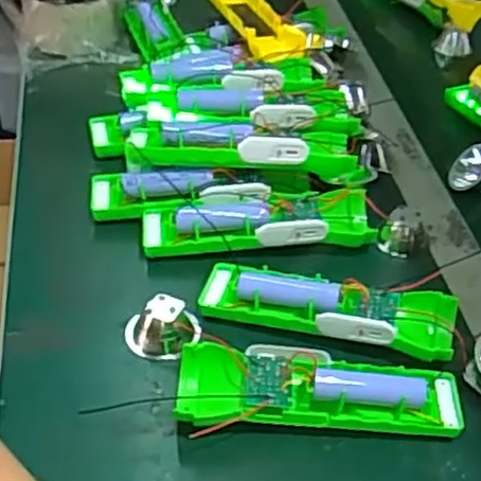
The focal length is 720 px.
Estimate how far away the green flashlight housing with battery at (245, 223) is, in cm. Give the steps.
Opposite edges: (141, 229), (368, 218)
Physical span ≈ 16.5 cm
Span in the image = √((368 - 141)² + (229 - 218)²) = 227 px
Distance from the camera = focal length · physical span / span in the image = 720 · 16.5 / 227 = 52.3 cm
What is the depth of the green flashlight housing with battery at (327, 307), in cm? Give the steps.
Opposite edges: (199, 295), (454, 329)
Physical span ≈ 16.9 cm
Span in the image = √((454 - 199)² + (329 - 295)²) = 257 px
Distance from the camera = focal length · physical span / span in the image = 720 · 16.9 / 257 = 47.3 cm
